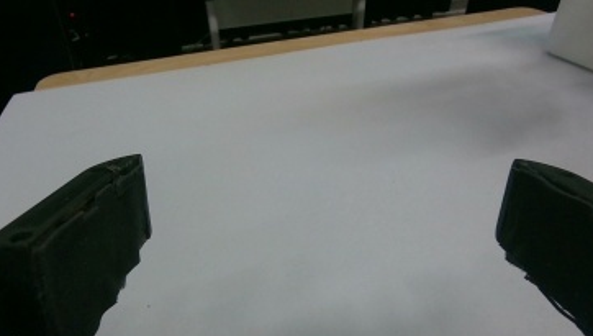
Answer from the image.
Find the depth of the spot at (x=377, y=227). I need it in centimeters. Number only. 21.6
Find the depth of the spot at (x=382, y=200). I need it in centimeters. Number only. 23.3
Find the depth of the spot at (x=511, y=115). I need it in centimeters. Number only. 31.5
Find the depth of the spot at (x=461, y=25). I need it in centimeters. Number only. 56.9
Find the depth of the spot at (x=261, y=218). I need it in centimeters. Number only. 22.2
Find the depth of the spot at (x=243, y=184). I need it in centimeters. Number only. 24.7
